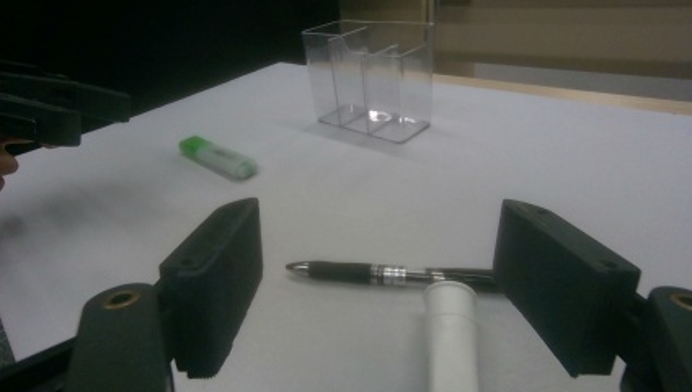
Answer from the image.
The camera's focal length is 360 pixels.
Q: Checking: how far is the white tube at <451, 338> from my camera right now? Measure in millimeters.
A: 154
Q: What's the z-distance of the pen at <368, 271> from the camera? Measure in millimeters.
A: 214
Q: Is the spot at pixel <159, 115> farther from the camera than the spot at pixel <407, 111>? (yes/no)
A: Yes.
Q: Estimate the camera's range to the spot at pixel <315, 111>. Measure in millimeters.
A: 426
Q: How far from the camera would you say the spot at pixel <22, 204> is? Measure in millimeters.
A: 341
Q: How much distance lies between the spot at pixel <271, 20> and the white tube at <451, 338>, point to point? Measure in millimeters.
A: 1205
